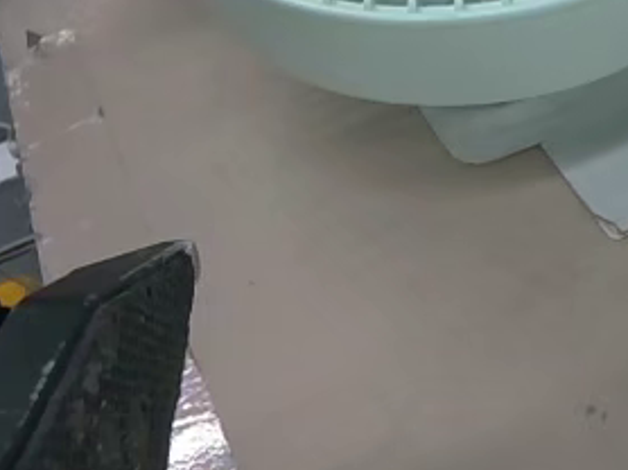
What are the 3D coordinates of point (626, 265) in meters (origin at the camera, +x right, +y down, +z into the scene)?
(0.076, 0.007, 0.210)

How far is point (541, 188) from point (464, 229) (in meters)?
0.024

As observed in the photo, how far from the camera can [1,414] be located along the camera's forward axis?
0.219ft

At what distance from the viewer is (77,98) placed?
0.958ft

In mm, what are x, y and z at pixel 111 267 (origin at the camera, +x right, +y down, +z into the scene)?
(-19, 3, 88)

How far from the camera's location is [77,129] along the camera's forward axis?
282 millimetres

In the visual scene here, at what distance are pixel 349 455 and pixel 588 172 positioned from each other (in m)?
0.097

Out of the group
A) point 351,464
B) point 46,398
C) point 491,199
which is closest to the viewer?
point 46,398

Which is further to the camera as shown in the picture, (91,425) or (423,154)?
(423,154)

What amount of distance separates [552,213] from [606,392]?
53 mm

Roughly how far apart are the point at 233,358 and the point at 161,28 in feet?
0.457

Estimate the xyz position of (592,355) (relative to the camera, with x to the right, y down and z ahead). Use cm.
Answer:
(6.3, 2.7, 19.7)

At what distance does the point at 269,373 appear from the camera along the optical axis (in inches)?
8.37

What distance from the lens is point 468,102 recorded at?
0.182m

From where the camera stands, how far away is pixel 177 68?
0.293 meters

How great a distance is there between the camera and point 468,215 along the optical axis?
230 millimetres

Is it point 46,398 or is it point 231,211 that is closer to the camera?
point 46,398

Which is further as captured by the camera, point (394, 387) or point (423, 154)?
point (423, 154)

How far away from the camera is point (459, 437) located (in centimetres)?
19.2

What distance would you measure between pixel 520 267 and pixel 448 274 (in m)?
0.018

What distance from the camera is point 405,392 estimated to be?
0.662 feet

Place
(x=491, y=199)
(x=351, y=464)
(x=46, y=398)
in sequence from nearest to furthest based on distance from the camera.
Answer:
(x=46, y=398) < (x=351, y=464) < (x=491, y=199)
